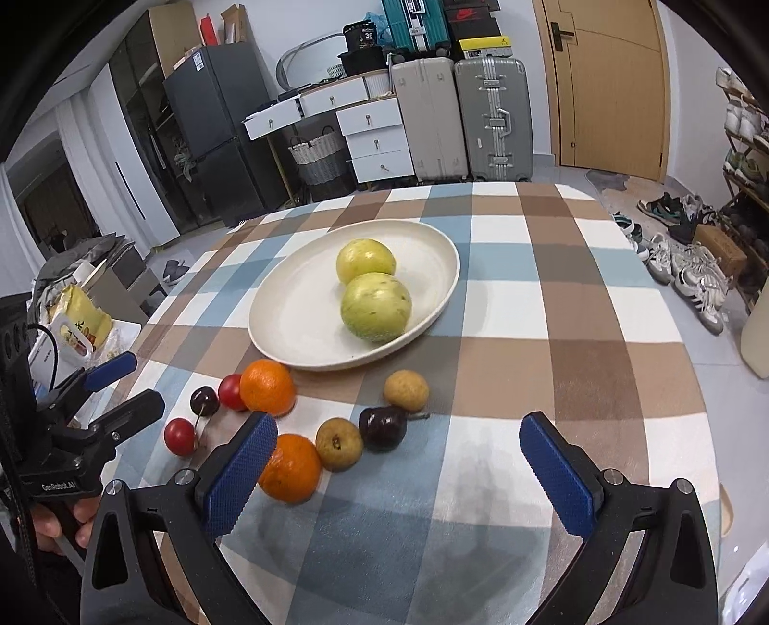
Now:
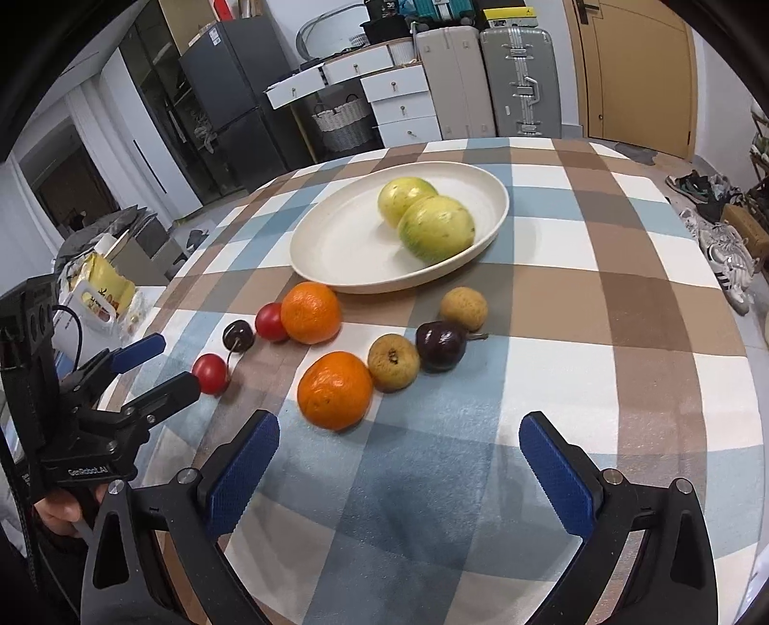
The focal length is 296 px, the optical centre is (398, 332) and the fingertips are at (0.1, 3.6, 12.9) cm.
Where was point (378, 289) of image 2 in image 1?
[328, 368]
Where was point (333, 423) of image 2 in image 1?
[286, 497]
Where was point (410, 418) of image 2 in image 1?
[356, 492]
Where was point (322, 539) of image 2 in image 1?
[284, 592]
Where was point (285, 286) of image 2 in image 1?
[246, 354]
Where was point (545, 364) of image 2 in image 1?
[484, 443]
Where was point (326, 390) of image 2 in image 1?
[278, 472]
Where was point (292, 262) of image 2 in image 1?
[250, 331]
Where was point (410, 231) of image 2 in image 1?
[347, 314]
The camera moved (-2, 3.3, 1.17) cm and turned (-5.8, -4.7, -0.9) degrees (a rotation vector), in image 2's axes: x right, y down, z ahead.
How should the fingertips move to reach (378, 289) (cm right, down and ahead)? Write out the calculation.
In image 1: (328, 368)
Lens distortion: small
With the camera's turn undone = (328, 368) rotated by (5.8, 4.7, 0.9) degrees = (353, 337)
Parallax in y = 337 - 289 = 48 px
Pixels from centre = 337 - 332 = 5 px
Depth = (focal length × move down - pixels from centre × move ahead) / parallax = (296 × 3.3 - 5 × 1.17) / 48 = (976.8 - 5.85) / 48 = 970.95 / 48 = 20.2 cm
Right of the camera = (x - centre x) × depth / focal length = (378 - 398) × 20.2 / 296 = -1.4 cm
Down from the camera = (y - centre y) × depth / focal length = (289 - 332) × 20.2 / 296 = -2.9 cm
Offset = (right, down, depth) - fingertips = (-1.4, -2.9, 20.2) - (0.1, 3.6, 12.9) = (-1.5, -6.5, 7.3) cm
Between the fingers? no
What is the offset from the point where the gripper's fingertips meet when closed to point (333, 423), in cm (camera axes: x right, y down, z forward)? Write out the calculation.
In image 1: (286, 497)
Lens distortion: too large to triangulate
Depth ≈ 14.7 cm
Right of the camera ≈ -3.4 cm
Down from the camera ≈ 4.7 cm
Offset = (right, down, depth) - fingertips = (-3.4, 4.7, 14.7) - (0.1, 3.6, 12.9) = (-3.5, 1.1, 1.8) cm
Between the fingers? maybe
